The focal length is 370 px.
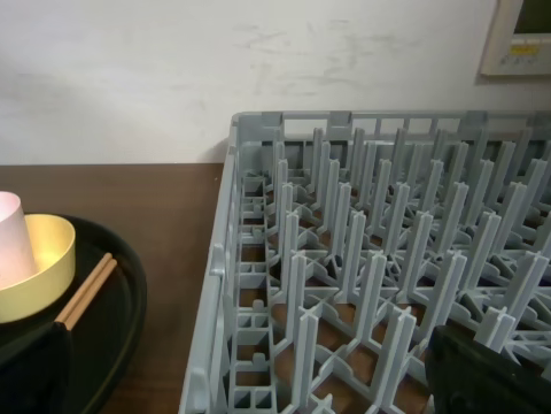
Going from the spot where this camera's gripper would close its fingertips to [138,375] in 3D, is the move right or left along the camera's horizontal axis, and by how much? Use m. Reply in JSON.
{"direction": "left", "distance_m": 0.096}

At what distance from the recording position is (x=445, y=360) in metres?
0.089

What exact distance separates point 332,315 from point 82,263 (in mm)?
258

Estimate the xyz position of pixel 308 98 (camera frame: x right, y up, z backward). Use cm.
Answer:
(5.1, 17.3, -59.8)

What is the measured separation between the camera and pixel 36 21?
20.00 inches

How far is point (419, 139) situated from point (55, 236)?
472mm

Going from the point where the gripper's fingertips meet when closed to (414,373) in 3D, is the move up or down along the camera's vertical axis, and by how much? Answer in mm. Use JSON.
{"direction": "down", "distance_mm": 85}

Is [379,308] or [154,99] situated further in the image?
[154,99]

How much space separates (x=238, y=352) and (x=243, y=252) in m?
0.130

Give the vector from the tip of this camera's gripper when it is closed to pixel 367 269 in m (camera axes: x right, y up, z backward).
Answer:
(0.072, -0.009, -0.172)

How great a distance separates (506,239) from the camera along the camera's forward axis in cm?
39.2

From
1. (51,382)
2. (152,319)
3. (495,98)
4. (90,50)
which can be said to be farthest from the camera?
(495,98)

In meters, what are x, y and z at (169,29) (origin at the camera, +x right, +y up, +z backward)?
(-0.155, 0.259, -0.531)

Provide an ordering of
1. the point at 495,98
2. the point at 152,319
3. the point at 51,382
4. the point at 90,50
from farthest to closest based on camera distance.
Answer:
the point at 495,98 → the point at 90,50 → the point at 152,319 → the point at 51,382

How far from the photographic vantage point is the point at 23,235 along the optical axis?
1.017ft

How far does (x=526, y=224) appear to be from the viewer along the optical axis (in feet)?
1.506

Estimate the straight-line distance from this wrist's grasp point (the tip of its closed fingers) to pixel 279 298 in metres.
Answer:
0.236

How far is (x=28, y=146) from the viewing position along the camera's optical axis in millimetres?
597

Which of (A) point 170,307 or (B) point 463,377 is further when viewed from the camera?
(A) point 170,307

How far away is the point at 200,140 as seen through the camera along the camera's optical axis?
61.9 cm

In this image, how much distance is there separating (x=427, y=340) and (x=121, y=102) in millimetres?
532

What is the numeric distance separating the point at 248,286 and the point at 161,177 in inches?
11.95

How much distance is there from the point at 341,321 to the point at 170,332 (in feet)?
0.471

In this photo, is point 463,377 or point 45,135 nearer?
point 463,377

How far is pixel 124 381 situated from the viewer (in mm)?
268

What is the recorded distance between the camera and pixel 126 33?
0.528 meters

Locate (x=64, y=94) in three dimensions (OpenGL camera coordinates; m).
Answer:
(-0.333, 0.177, -0.562)
